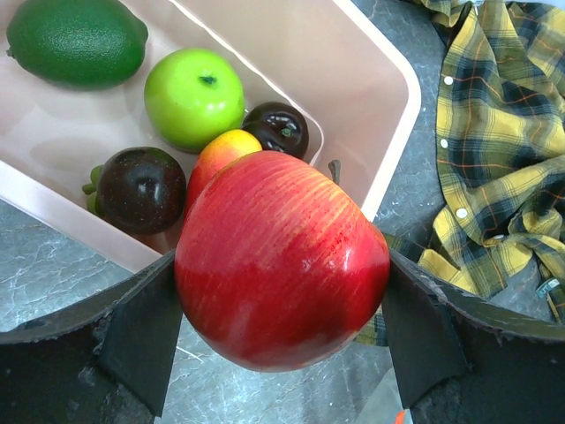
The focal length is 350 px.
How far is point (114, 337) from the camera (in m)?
0.064
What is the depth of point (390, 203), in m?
0.414
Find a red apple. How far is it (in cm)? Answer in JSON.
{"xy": [281, 261], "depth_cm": 9.9}
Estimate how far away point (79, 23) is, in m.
0.229
